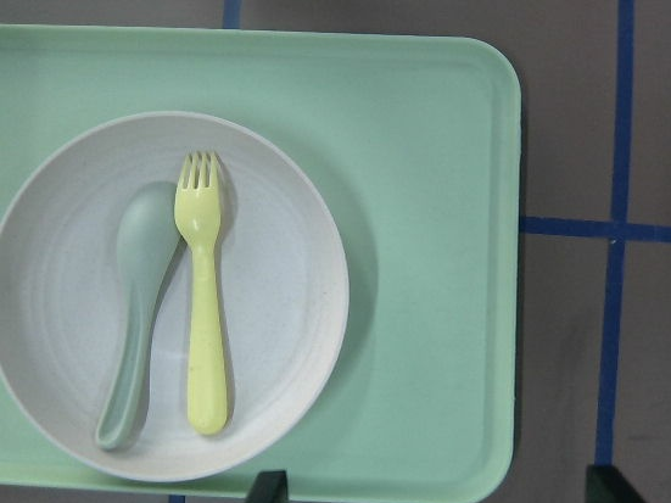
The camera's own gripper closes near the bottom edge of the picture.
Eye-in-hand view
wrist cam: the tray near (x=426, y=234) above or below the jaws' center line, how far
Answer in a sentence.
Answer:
In end-effector coordinates, the vertical delta from the gripper's pointing axis to the tray is 2.7 inches up.
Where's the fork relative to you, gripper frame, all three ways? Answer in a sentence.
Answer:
In the tool frame, the fork is offset from the fingertips by 4.6 inches left, 0.9 inches up and 6.2 inches forward.
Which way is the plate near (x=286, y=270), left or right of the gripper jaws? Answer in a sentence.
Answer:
To grasp the plate, the jaws have to slide left.
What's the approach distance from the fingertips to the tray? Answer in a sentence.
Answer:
Only counting the approach direction, the tray is forward of the fingertip plane by 7.0 inches.
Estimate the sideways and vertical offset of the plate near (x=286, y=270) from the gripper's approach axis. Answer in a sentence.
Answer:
The in-plane displacement from the gripper axis to the plate near (x=286, y=270) amounts to 2.9 inches left and 1.9 inches up.
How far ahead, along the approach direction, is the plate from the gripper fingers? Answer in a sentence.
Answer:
In the pointing direction, the distance still to close between the jaws and the plate is 6.7 inches.
